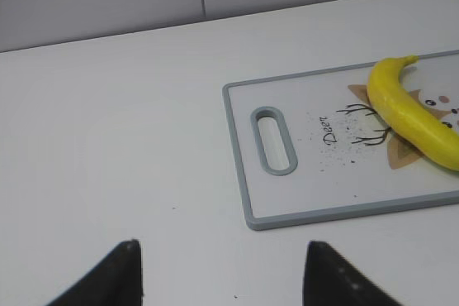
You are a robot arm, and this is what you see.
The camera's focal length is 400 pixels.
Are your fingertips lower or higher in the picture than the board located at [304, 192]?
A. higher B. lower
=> B
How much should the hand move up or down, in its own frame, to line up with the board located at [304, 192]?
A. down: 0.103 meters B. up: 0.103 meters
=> A
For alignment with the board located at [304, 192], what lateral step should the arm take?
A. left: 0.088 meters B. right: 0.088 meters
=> B
